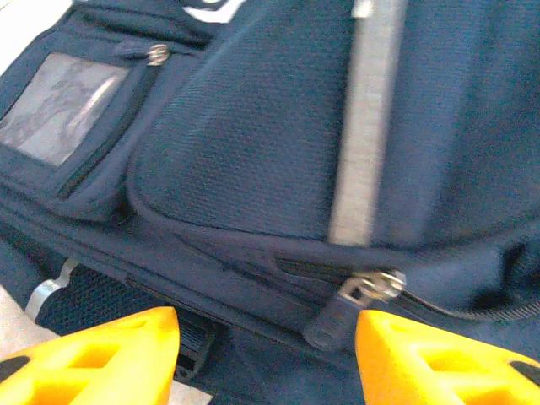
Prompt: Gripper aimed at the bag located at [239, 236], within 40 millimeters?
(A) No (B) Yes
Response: (B) Yes

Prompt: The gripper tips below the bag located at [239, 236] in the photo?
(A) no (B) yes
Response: (B) yes

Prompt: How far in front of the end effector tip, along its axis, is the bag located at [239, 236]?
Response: 2.2 centimeters

